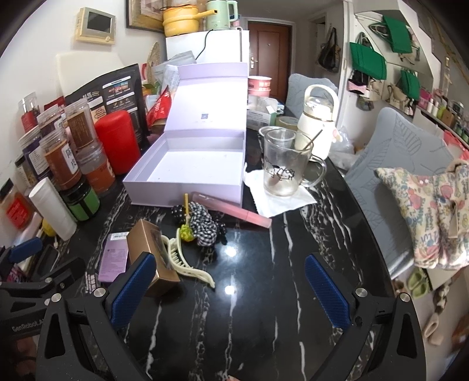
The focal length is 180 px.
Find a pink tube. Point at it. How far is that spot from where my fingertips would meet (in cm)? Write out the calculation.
Where the fingertips would meet: pixel (232, 249), depth: about 12.9 cm
Pink tube: pixel (214, 204), depth: about 28.1 cm
Ahead = object depth - fingertip depth = 28.1 - 12.9 = 15.2 cm
Right of the fingertips: about -2.7 cm
Down from the fingertips: about -3.0 cm
Distance = sqrt(ahead^2 + right^2 + down^2) = sqrt(15.2^2 + (-2.7)^2 + (-3.0)^2) = 15.7 cm
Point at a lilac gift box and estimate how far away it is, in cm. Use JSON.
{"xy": [199, 151], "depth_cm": 45.9}
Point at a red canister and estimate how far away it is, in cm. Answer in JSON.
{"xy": [114, 129], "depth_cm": 32.5}
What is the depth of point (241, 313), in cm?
18.9
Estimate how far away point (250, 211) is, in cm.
31.1
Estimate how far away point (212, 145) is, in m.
0.459
